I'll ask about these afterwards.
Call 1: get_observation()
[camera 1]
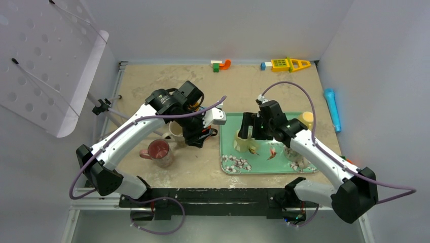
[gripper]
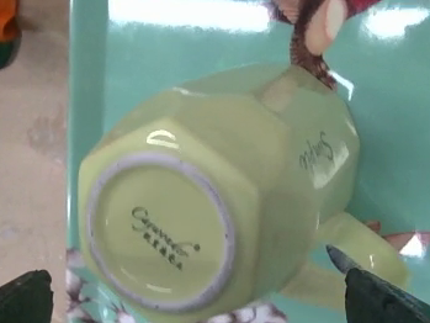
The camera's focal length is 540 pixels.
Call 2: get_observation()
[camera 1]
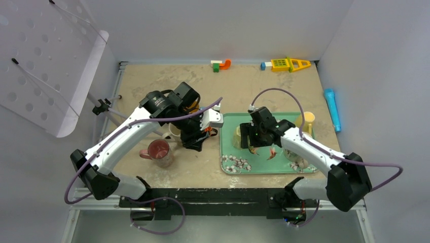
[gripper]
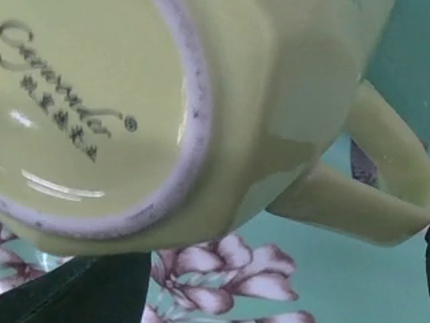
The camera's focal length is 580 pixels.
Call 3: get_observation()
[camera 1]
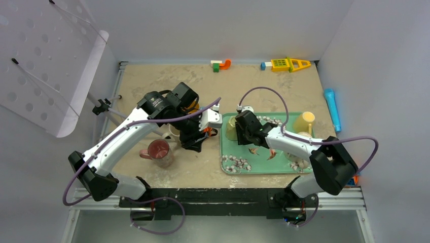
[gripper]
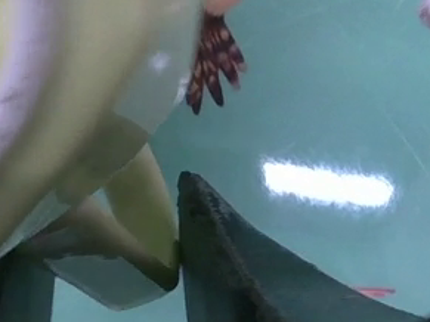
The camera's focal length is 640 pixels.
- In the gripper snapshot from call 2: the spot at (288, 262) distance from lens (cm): 21.7
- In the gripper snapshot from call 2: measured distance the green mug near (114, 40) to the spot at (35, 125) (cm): 1.7
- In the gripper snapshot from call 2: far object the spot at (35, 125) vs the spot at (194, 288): spot at (194, 288)
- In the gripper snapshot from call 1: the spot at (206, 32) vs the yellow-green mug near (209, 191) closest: yellow-green mug near (209, 191)
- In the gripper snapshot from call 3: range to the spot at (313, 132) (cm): 17.5
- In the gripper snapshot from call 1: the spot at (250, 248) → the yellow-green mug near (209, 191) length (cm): 1.9
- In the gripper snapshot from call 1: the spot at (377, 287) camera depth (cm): 12.6
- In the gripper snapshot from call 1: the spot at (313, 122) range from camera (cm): 18.5
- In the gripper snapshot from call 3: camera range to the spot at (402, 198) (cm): 18.4
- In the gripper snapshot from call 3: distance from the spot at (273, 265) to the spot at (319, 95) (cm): 9.1
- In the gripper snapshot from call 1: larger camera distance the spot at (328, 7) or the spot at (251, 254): spot at (328, 7)
